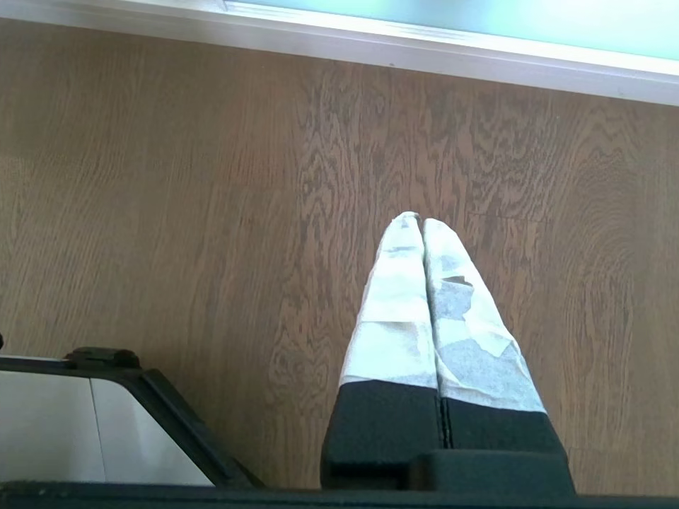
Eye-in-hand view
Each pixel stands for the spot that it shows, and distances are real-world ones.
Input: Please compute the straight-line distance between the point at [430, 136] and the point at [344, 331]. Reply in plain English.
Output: Straight-line distance, the point at [430, 136] to the point at [344, 331]: 33.3 centimeters.
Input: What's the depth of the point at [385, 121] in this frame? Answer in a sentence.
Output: The estimated depth of the point at [385, 121] from the camera is 71.8 centimeters.
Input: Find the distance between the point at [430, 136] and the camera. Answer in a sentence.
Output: Measured from the camera, the point at [430, 136] is 71.2 centimeters away.
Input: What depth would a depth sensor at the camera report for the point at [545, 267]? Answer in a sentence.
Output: The distance from the camera to the point at [545, 267] is 67.3 centimeters.
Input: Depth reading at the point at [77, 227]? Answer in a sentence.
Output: Seen from the camera, the point at [77, 227] lies at a depth of 70.9 centimeters.
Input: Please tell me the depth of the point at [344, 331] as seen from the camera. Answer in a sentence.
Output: The camera is separated from the point at [344, 331] by 66.8 centimeters.
